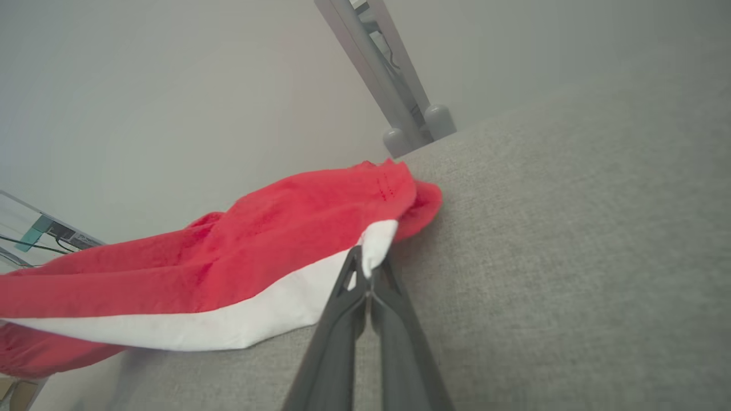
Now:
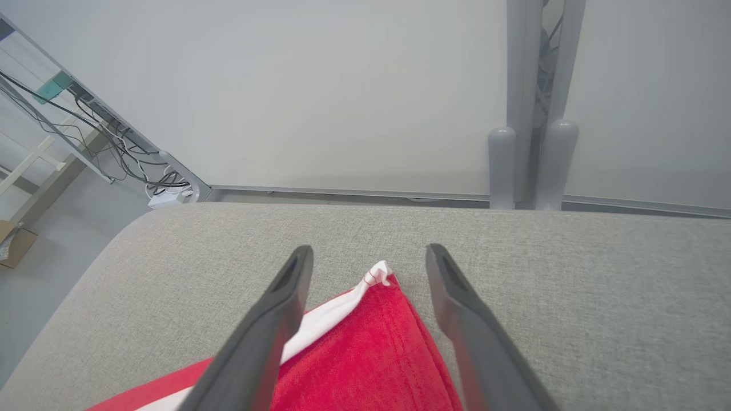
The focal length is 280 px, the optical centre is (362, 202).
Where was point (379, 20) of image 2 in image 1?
[258, 80]
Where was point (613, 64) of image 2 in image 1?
[435, 48]
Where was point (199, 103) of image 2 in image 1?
[151, 200]
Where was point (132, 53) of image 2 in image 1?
[85, 174]
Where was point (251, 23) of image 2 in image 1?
[168, 116]
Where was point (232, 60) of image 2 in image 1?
[165, 152]
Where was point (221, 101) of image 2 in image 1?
[169, 191]
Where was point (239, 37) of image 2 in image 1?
[163, 131]
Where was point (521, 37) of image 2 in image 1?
[363, 56]
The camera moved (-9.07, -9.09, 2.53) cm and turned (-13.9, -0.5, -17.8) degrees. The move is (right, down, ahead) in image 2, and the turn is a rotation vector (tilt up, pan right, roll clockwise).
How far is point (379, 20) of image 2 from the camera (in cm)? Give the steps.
Match in image 1: (258, 80)
Lens distortion: small
Without the rotation = (258, 80) rotated by (13.9, 0.5, 17.8) degrees = (304, -43)
Disparity in x = 304 - 379 = -75 px
Pixels from centre = 304 - 362 = -58 px
Depth = (focal length * move right - pixels from centre * move ahead) / disparity = (280 * (-9.07) - (-58) * 2.53) / (-75) = (-2539.6 - (-146.74)) / (-75) = -2392.86 / (-75) = 31.9 cm
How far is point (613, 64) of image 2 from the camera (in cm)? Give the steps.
Match in image 1: (435, 48)
Lens distortion: too large to triangulate
Estimated depth ~ 26.4 cm
